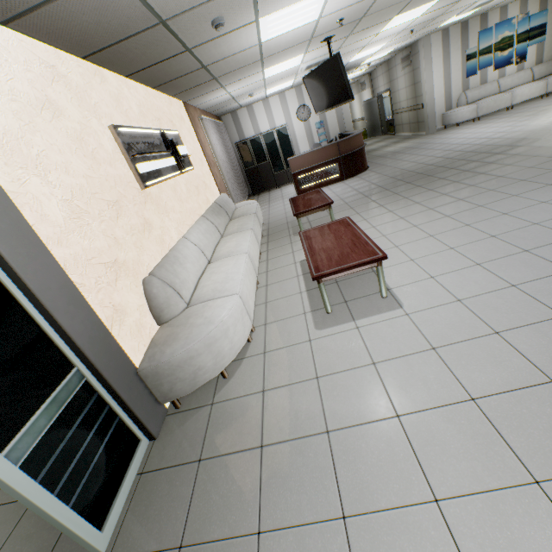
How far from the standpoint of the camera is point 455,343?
227 cm

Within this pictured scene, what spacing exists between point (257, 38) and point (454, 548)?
5.88 m

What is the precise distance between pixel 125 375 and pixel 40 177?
1659 millimetres

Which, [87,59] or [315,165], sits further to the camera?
[315,165]

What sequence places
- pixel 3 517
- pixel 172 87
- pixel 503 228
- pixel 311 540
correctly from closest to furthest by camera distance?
1. pixel 311 540
2. pixel 3 517
3. pixel 503 228
4. pixel 172 87

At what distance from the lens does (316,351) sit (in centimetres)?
271

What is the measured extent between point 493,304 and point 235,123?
11.4 m

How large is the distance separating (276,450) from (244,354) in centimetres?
117

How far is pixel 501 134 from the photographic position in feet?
25.2

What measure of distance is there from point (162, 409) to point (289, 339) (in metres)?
1.39

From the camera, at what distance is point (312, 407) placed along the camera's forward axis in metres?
2.19

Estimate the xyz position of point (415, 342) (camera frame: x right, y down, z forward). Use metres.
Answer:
(1.22, 0.58, 2.41)

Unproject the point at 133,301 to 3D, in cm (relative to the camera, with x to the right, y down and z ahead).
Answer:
(-138, 25, 268)

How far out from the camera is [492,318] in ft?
7.78

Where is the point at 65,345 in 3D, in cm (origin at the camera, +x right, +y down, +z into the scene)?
(-146, 48, 192)

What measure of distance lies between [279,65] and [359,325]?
6.47 meters

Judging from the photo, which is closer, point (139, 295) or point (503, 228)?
point (139, 295)

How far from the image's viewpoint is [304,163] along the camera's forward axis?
28.6ft

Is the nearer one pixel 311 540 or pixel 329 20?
pixel 311 540

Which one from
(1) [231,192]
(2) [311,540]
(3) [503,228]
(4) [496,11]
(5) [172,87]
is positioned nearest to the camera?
(2) [311,540]

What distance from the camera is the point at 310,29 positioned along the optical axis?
4758 mm

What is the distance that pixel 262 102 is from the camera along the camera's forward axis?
10859 millimetres

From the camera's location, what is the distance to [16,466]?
4.83 feet
